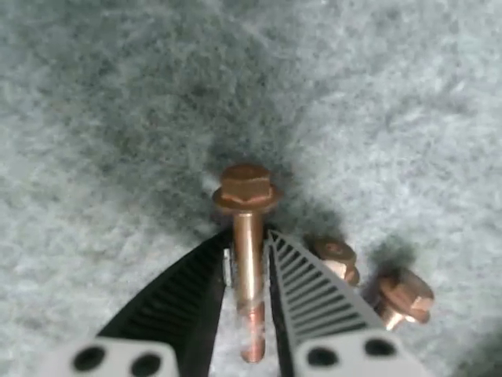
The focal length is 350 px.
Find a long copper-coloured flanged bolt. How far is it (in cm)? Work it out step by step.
Location: (406, 298)
Opposite edges: (379, 302), (432, 292)
Size in pixels = √((432 - 379)² + (302 - 292)²) = 54 px
Physical size ≈ 1.8 cm
Distance from the camera = focal length · physical size / size in pixels = 350 · 1.8 / 54 = 11.7 cm
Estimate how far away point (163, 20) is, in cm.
9.8
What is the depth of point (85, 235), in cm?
11.5
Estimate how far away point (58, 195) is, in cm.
11.0
